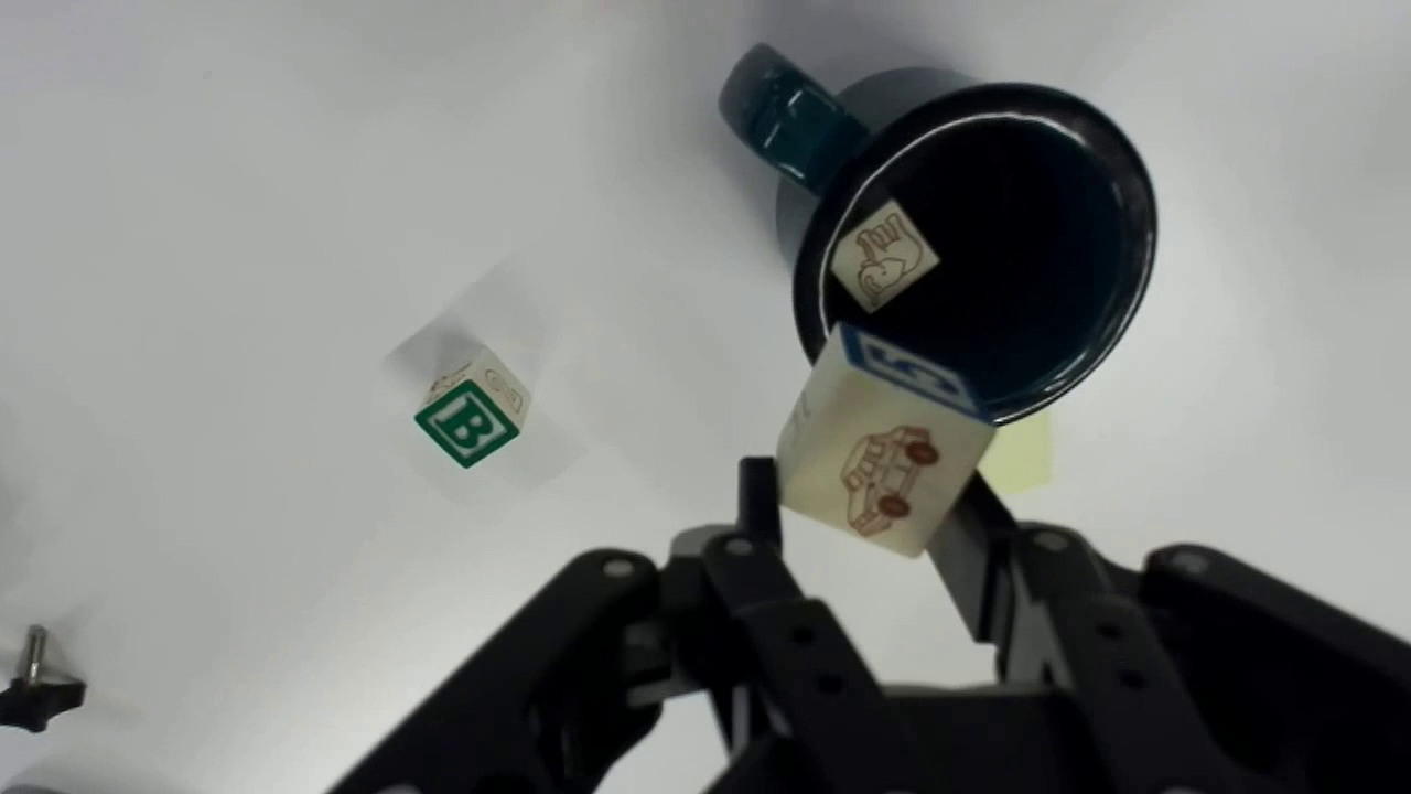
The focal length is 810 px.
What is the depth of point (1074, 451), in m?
0.377
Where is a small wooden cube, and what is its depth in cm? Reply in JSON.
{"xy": [882, 452], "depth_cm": 15.0}
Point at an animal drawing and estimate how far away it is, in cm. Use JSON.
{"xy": [885, 256], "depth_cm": 27.4}
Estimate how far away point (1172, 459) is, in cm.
38.2
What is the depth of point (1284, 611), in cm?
10.7
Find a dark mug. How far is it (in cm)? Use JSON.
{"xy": [1047, 233], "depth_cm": 27.4}
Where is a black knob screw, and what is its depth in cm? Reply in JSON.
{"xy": [43, 697], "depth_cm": 38.9}
